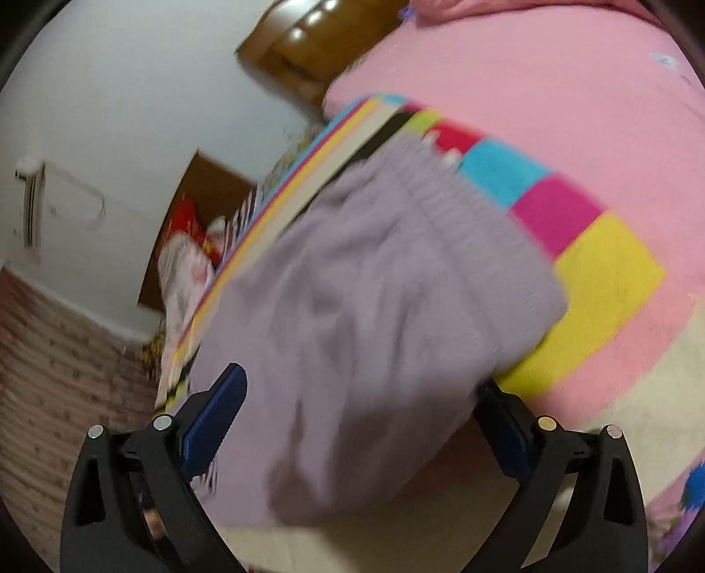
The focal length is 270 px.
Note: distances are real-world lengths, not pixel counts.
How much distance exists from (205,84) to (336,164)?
4.825ft

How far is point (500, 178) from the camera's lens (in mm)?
134

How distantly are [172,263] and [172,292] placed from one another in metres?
0.214

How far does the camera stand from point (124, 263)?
1.573m

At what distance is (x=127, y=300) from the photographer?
5.846 ft

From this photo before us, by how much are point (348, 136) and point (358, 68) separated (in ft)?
3.032

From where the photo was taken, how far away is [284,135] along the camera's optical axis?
1.386 metres

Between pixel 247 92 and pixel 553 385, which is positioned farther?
pixel 247 92

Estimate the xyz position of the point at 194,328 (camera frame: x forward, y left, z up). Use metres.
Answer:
(0.517, 0.355, -0.084)

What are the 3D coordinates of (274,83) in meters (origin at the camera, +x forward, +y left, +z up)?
(1.137, 0.460, 1.152)

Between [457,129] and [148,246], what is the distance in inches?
84.87

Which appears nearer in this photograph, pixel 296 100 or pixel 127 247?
pixel 296 100

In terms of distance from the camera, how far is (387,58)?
2.242ft

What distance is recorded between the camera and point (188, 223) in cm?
138.5

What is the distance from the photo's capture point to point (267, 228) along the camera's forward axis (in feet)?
1.281

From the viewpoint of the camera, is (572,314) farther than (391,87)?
No

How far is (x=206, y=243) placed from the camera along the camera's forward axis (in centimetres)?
138.6

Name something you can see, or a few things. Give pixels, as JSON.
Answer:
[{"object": "ribbed waistband", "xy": [458, 207]}, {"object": "pink bed", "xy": [551, 79]}]
